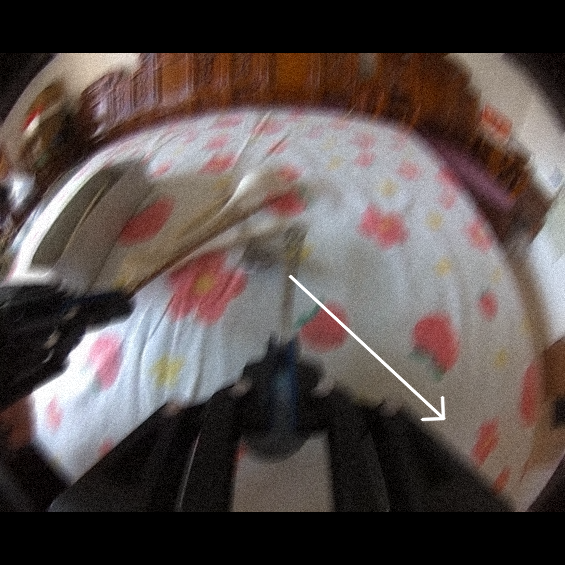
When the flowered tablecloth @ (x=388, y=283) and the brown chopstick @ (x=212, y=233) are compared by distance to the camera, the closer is the flowered tablecloth.
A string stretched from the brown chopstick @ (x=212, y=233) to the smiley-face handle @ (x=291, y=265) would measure 3.7 inches.
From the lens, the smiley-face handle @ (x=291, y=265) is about 5.9 inches away.
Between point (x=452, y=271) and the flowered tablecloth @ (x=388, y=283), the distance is 3.5 inches.
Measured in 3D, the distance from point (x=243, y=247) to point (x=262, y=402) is 5.6 inches.
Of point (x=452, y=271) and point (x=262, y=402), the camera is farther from point (x=452, y=271).
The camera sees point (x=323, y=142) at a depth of 12.2 inches.
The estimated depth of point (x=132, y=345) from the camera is 5.6 inches.
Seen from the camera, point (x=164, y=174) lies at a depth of 10.7 inches.
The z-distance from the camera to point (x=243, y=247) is 7.4 inches.
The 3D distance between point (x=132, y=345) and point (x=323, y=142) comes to 15.5 inches.
